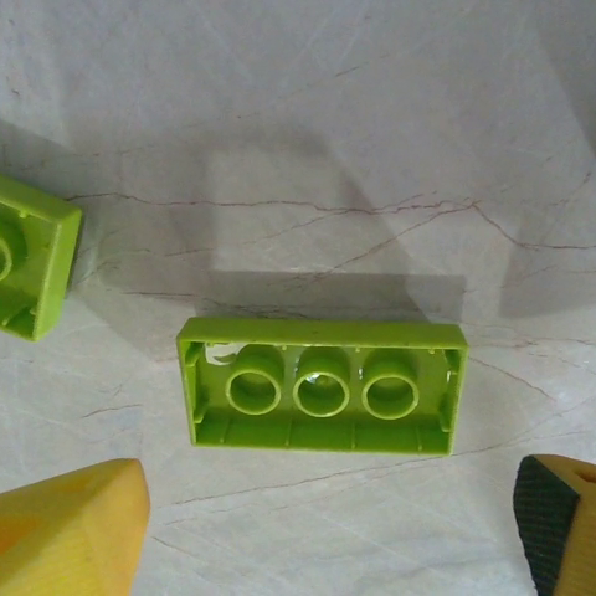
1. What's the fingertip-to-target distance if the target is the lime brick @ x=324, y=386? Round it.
3 cm
